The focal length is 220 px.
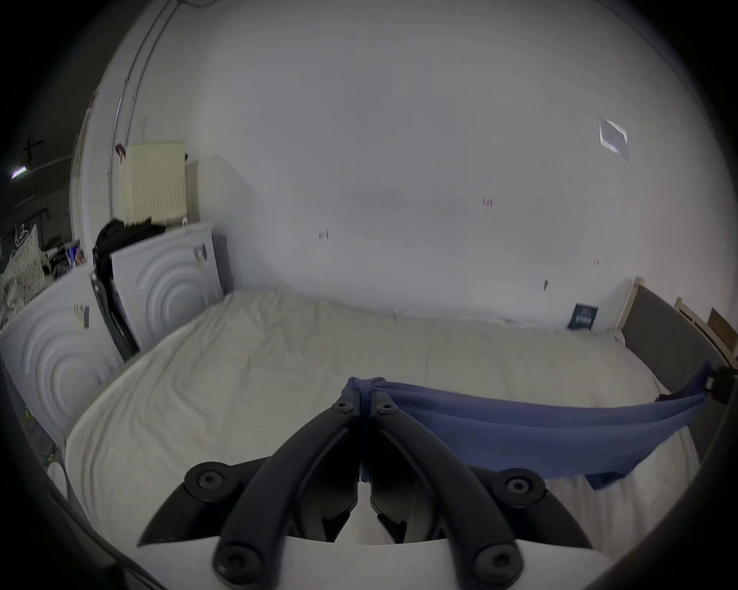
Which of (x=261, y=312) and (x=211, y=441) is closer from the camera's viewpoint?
(x=211, y=441)

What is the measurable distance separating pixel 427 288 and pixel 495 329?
1.063 feet

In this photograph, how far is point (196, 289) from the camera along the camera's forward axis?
0.857 metres

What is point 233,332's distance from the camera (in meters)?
0.633

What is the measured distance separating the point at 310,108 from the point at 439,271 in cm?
89.0

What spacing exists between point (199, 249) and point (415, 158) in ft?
3.432

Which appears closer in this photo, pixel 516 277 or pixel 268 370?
pixel 268 370

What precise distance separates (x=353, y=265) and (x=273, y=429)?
2.321ft

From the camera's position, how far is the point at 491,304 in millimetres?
843

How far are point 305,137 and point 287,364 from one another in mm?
879

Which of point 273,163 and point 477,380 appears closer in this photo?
point 477,380

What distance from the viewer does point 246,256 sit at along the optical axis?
1057 millimetres

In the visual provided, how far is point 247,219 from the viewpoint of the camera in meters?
0.968

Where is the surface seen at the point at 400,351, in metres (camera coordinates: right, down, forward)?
(0.093, 0.162, 0.627)

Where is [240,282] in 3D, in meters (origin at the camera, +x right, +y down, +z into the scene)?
(-0.750, -0.080, 1.139)

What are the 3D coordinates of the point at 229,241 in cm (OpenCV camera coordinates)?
(-78.6, -30.7, 104.9)

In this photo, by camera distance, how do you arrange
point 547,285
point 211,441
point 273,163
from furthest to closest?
point 273,163, point 547,285, point 211,441

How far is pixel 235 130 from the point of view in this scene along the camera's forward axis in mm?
774

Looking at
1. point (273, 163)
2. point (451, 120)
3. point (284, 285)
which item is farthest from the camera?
point (284, 285)

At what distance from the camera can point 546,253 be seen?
27.35 inches

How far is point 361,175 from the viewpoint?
0.767m

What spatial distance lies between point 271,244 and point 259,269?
0.174 m

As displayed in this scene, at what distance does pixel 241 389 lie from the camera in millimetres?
434
